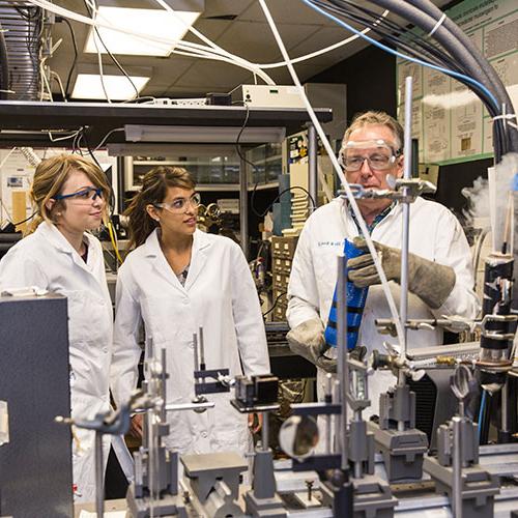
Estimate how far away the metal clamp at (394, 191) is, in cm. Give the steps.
Edge pixels: (338, 191), (436, 190)
True span ≈ 14.1 cm
Span in pixels = √((436 - 338)² + (191 - 190)²) = 98 px
Focal length ≈ 670 px
Depth = focal length · true span / span in pixels = 670 · 14.1 / 98 = 96.4 cm
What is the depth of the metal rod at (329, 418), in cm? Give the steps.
Edge pixels: (329, 374), (329, 452)
True span ≈ 9.2 cm
Span in pixels = 452 - 374 = 78 px
Depth = focal length · true span / span in pixels = 670 · 9.2 / 78 = 79.0 cm
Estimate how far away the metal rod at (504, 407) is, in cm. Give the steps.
Edge pixels: (504, 383), (504, 441)
True span ≈ 10.5 cm
Span in pixels = 441 - 383 = 58 px
Depth = focal length · true span / span in pixels = 670 · 10.5 / 58 = 121.3 cm
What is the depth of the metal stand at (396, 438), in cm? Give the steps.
Edge pixels: (386, 392), (412, 481)
True span ≈ 13.3 cm
Span in pixels = √((412 - 386)² + (481 - 392)²) = 93 px
Depth = focal length · true span / span in pixels = 670 · 13.3 / 93 = 95.8 cm
